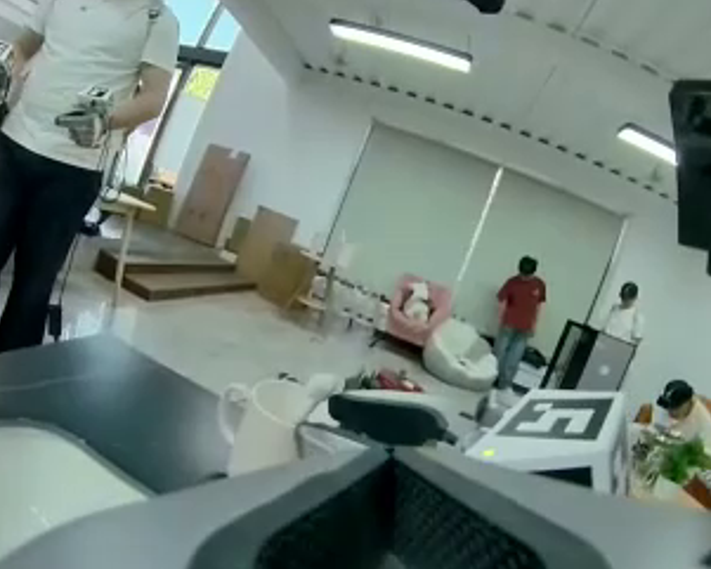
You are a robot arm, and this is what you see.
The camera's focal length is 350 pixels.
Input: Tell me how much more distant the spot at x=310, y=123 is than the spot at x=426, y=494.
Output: about 3.61 m
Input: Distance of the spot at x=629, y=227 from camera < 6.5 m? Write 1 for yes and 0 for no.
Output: 1
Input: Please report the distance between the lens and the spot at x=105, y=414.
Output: about 0.32 m
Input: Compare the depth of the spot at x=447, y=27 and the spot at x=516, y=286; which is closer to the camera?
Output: the spot at x=447, y=27
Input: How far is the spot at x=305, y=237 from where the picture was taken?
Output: about 3.76 m
